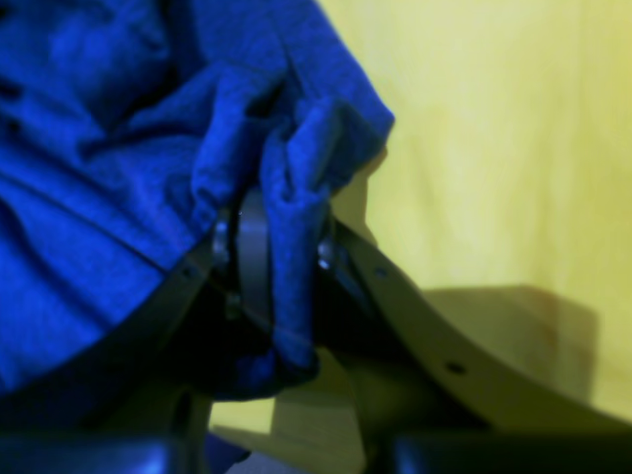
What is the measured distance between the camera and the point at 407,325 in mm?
67

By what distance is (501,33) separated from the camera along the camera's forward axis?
0.344 feet

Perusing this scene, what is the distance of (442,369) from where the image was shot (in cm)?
5.6

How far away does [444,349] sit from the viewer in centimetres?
6.1

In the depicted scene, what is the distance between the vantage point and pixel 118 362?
0.187 ft

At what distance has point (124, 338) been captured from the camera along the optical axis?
0.064 metres

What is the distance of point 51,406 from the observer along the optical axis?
0.154 ft

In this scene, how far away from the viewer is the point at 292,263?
0.299 ft

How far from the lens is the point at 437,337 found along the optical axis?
6.5 cm
